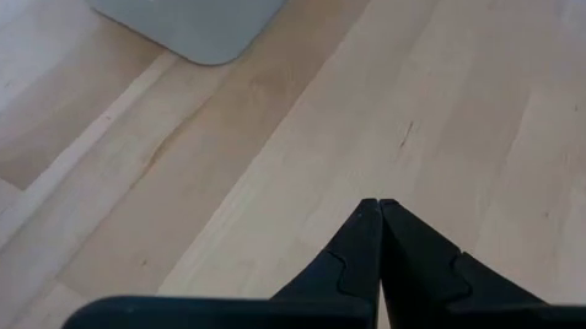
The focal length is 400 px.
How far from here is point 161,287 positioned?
8.40 inches

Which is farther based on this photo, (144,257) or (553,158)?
(553,158)

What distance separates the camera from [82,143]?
0.243 m

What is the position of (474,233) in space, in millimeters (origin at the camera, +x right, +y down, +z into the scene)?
(110, 42, 231)

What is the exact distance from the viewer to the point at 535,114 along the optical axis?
0.267m

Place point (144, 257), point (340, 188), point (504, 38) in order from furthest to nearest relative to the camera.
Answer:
point (504, 38)
point (340, 188)
point (144, 257)

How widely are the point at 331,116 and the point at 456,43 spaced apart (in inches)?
4.72

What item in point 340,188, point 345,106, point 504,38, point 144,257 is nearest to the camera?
point 144,257

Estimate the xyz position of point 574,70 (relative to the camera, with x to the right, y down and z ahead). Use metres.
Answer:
(0.218, -0.073, 0.285)

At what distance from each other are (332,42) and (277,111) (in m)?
0.070

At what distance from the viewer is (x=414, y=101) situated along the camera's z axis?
266 millimetres

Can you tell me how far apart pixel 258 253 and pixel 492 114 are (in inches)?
7.23

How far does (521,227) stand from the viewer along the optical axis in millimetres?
234

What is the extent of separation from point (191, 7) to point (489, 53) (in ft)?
0.709

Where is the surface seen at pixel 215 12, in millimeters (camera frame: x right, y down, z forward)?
(-43, -85, 223)

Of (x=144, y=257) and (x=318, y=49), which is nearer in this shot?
(x=144, y=257)

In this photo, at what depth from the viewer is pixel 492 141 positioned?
257 millimetres

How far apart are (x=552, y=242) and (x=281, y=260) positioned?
6.50 inches

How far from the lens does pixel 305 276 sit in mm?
65

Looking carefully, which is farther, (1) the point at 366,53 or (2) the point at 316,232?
(1) the point at 366,53

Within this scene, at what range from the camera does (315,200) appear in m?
0.236

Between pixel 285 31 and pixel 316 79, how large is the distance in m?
0.045

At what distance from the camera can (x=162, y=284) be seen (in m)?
0.214
